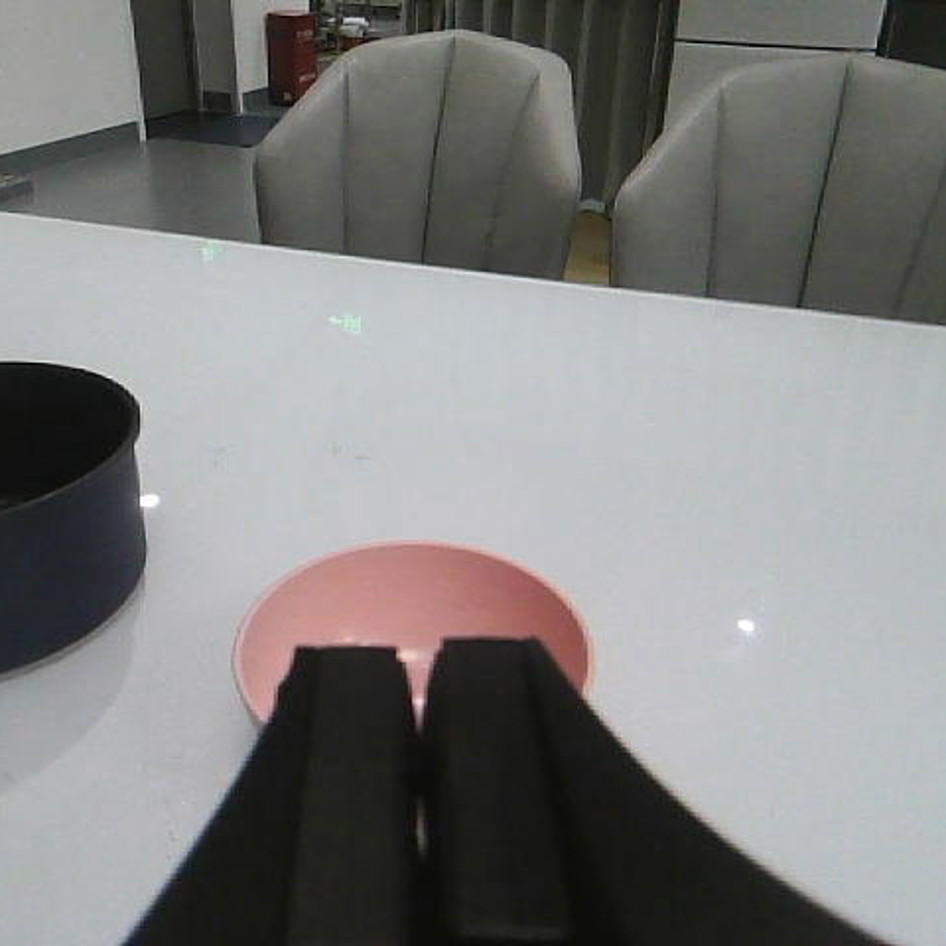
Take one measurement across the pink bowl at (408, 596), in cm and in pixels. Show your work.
Physical size: about 13.4 cm
Opposite edges: (239, 635), (580, 621)
Size in pixels = sqrt((580 - 239)^2 + (635 - 621)^2) = 341 px
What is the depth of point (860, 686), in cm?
43.4
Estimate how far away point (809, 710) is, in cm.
42.1
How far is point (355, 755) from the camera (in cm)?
9.3
